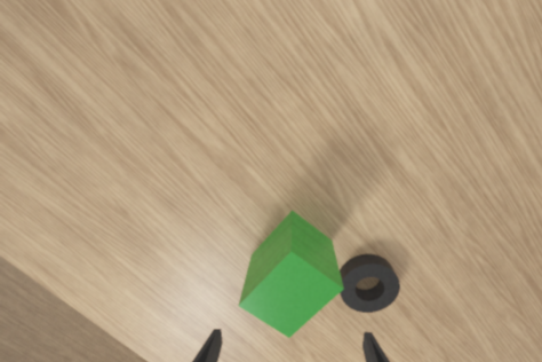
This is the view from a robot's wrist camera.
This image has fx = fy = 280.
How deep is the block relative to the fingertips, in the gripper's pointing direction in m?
0.085
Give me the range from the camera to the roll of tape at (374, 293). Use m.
0.319
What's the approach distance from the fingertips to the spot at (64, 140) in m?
0.164
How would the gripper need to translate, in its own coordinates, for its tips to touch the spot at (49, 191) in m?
0.252 to the left / 0.009 up / 0.163 forward
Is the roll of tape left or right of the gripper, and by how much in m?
0.091 to the right
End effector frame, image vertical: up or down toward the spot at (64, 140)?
up
